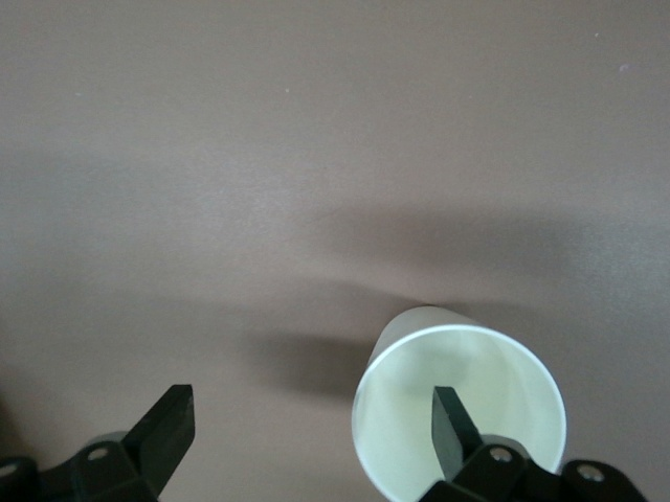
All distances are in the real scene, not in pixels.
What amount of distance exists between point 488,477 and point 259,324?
0.16 metres

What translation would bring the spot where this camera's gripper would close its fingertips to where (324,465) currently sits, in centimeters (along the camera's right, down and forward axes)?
(0.2, 6.3, 7.5)

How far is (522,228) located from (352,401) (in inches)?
5.37

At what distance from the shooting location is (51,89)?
233mm

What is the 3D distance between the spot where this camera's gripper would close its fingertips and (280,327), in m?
0.08

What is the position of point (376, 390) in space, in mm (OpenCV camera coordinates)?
(20, 72, 214)

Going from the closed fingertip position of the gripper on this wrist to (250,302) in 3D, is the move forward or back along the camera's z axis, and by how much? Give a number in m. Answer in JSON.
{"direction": "forward", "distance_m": 0.070}

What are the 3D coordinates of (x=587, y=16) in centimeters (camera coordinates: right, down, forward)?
(13.0, -12.4, 20.9)

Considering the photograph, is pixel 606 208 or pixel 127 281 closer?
pixel 606 208

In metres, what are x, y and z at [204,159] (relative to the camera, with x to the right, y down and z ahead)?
(-0.076, -0.055, 0.230)

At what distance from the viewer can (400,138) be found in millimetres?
221

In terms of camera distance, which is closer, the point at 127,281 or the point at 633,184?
the point at 633,184

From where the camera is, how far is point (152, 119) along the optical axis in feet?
0.76

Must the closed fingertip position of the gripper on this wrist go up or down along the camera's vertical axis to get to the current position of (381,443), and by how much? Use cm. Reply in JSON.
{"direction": "down", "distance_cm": 1.9}

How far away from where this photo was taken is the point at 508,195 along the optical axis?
0.22 meters

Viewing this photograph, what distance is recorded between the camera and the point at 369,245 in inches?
8.93

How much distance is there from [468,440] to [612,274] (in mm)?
158

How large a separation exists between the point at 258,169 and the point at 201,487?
19.5 cm

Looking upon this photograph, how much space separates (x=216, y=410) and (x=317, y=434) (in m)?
0.06

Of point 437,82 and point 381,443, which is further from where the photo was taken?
point 437,82

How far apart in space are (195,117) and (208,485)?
22.0cm

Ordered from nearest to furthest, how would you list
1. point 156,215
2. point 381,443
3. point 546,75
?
point 381,443 < point 546,75 < point 156,215

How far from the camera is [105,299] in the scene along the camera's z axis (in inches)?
9.50

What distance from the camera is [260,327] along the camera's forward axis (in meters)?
0.23

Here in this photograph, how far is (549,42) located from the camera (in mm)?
211

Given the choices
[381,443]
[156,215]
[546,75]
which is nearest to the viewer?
[381,443]

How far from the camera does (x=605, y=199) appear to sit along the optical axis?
0.707 ft
